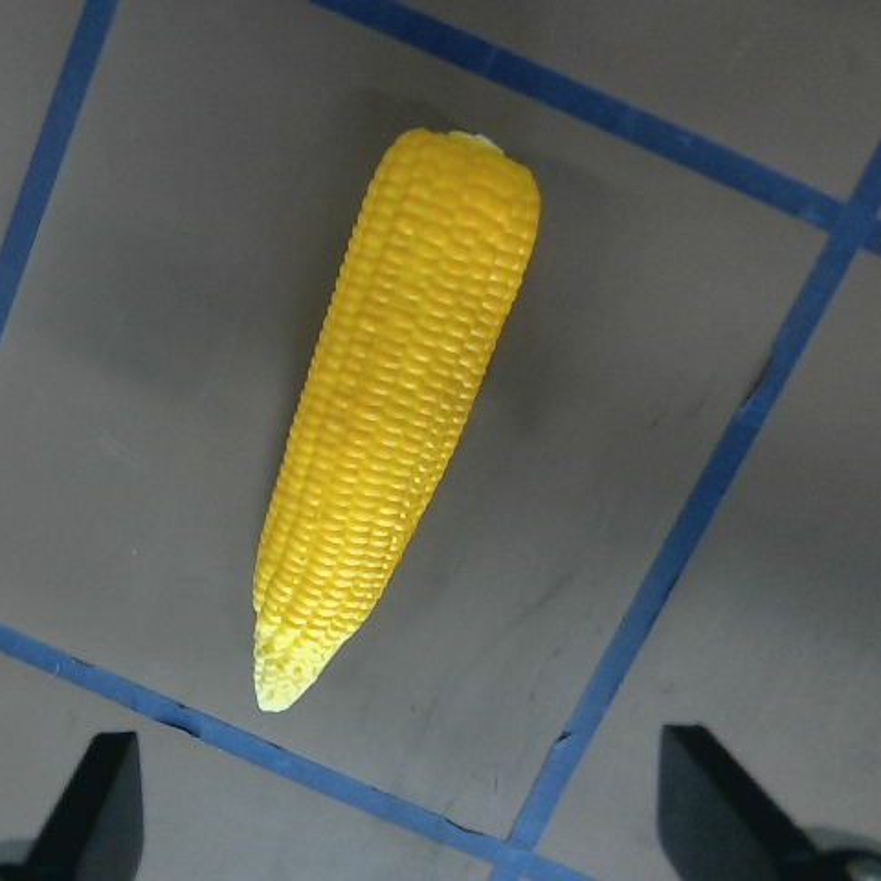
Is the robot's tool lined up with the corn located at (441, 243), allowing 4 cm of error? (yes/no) No
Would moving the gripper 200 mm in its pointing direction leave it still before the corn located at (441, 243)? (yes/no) No
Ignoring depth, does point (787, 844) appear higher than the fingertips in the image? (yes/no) No
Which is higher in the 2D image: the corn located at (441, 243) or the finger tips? The corn located at (441, 243)
